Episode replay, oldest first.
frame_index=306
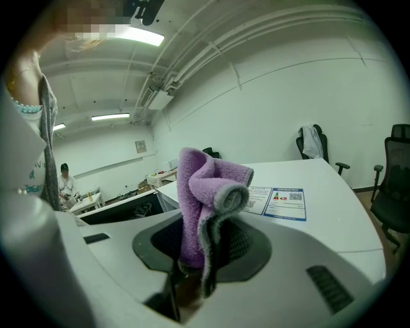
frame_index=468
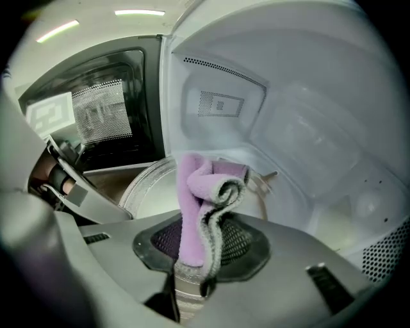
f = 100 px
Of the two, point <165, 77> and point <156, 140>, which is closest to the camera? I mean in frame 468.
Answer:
Point <165, 77>
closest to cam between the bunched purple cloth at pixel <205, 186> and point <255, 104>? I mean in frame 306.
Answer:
The bunched purple cloth at pixel <205, 186>
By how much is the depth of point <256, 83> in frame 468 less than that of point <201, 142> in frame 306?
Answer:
7.3 ft
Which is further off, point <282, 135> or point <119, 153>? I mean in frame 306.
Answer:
Point <119, 153>
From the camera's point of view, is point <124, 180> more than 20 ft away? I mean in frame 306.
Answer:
No
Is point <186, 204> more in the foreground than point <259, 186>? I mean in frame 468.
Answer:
Yes
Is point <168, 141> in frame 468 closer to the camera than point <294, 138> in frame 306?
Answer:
Yes
